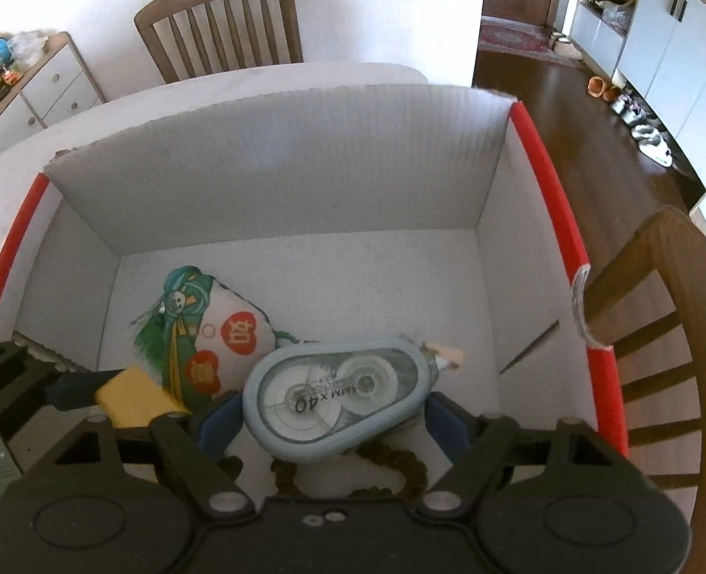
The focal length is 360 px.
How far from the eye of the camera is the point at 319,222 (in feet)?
0.77

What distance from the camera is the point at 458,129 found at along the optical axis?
6.59 inches

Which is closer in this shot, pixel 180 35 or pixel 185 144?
pixel 185 144

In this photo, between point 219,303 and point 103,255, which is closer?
point 219,303

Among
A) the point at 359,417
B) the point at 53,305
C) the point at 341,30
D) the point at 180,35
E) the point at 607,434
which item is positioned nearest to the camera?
the point at 607,434

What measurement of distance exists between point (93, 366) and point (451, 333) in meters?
0.24

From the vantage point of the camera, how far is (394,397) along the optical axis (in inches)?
5.28

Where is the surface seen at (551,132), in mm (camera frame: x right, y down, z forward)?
(927, -733, 1402)

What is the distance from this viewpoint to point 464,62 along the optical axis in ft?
3.23

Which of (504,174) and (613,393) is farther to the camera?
(504,174)

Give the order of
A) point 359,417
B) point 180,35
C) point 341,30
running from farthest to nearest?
point 341,30 → point 180,35 → point 359,417

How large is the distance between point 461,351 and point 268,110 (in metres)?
0.17

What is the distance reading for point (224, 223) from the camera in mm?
232

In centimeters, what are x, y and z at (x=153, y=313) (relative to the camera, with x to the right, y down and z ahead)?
(-13.7, 1.6, 22.1)

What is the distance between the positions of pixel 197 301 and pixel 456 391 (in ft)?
0.49

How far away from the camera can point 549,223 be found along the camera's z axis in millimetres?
126

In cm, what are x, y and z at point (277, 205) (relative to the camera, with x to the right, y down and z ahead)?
(-4.7, -5.1, 22.0)

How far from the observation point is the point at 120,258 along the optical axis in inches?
9.89

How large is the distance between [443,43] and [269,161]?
42.05 inches

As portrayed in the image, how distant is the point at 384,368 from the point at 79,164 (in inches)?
8.27

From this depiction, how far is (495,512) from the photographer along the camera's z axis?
0.162 ft

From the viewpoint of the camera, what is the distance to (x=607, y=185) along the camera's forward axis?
124.7 centimetres

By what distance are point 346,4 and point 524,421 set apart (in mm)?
1110
